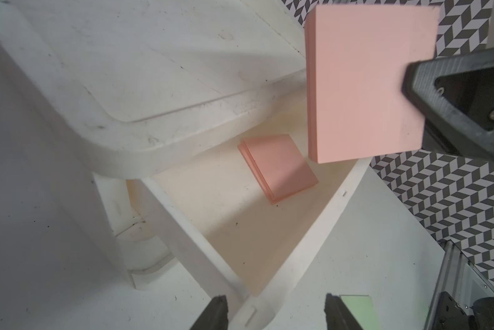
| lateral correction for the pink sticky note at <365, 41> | Right |
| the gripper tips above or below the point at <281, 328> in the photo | Above |
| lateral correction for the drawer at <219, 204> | Left |
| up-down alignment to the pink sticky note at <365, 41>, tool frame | Up: 10.1 cm |
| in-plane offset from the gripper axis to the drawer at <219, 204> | Left: 4.7 cm / down: 2.2 cm |
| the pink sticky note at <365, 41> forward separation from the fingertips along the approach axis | 7.8 cm |
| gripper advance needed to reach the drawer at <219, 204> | 11.1 cm |
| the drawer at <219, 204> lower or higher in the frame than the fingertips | Higher |
